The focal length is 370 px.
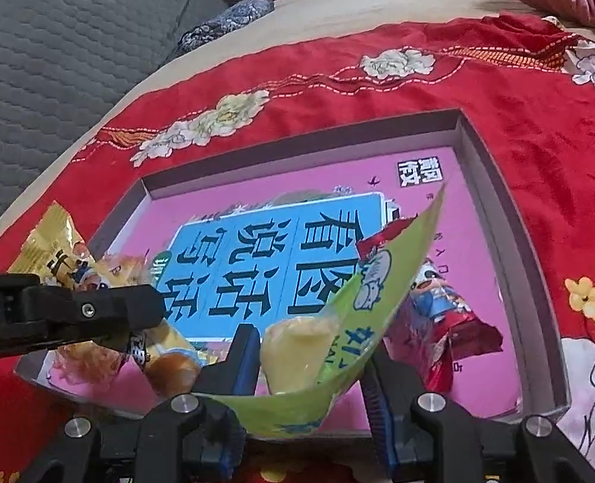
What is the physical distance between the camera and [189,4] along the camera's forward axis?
123.6 centimetres

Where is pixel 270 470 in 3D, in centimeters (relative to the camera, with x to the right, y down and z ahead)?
(-1.2, 9.7, 13.2)

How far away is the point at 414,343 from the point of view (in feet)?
0.396

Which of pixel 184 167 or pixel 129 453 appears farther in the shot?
pixel 184 167

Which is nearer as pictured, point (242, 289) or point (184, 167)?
point (242, 289)

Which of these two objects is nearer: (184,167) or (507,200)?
(507,200)

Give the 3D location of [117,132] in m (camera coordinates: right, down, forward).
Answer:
(-0.315, -0.189, 0.561)

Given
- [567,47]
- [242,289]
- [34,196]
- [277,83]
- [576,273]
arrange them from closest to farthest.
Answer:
1. [576,273]
2. [242,289]
3. [567,47]
4. [277,83]
5. [34,196]

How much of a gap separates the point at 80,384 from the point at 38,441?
0.054 meters

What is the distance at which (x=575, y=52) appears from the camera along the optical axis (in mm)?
279

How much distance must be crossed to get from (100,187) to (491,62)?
504 millimetres

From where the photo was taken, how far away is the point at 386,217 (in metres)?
0.224

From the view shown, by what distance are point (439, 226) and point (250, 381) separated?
5.99 inches

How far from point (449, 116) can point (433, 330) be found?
19.6 centimetres

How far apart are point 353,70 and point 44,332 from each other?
43.1 centimetres

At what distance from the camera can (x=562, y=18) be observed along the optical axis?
0.447 m

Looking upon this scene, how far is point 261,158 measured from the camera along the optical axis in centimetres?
30.2

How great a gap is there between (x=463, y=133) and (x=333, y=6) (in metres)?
0.902

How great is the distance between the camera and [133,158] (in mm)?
461

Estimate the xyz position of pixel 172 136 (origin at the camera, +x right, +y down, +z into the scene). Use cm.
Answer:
(-16.8, -14.1, 45.4)

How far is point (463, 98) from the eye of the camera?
30.2 cm

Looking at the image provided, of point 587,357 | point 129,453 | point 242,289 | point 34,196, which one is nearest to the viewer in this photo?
point 129,453

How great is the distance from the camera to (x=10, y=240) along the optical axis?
0.387m
